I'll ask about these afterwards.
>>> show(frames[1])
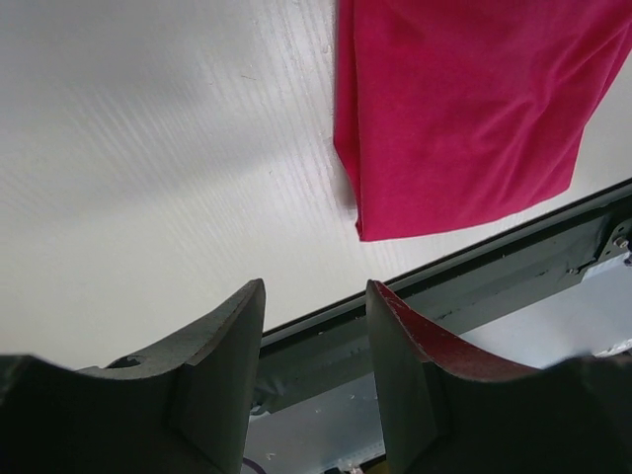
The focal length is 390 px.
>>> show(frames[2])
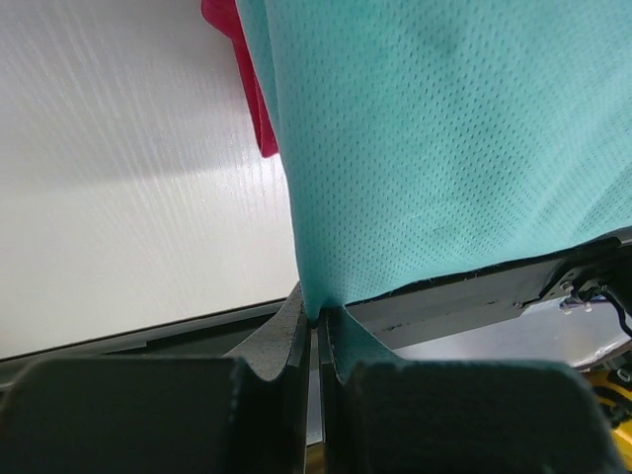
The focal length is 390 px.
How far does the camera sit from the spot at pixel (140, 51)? 13.9 centimeters
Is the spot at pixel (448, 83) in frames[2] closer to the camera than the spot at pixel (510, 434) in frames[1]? no
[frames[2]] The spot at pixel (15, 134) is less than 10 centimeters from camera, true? no
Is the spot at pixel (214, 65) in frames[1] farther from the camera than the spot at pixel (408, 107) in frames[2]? yes
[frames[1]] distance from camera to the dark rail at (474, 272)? 37.0 centimeters
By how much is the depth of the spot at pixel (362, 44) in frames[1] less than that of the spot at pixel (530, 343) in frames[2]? 44.6 centimeters
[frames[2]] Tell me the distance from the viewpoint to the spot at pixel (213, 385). 3.2 centimeters
